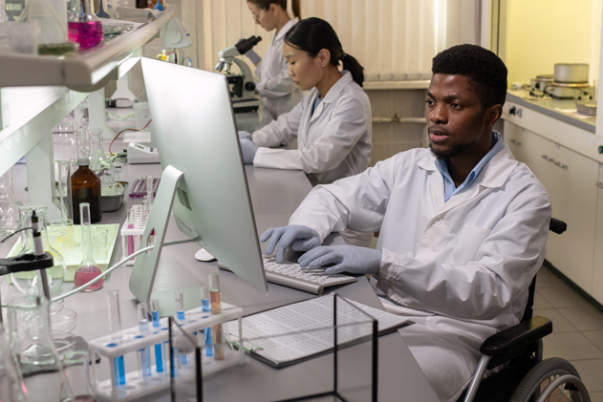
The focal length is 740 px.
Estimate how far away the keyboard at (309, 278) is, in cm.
171.8
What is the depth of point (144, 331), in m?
1.20
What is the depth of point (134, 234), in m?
1.99
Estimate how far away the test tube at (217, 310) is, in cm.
123.6
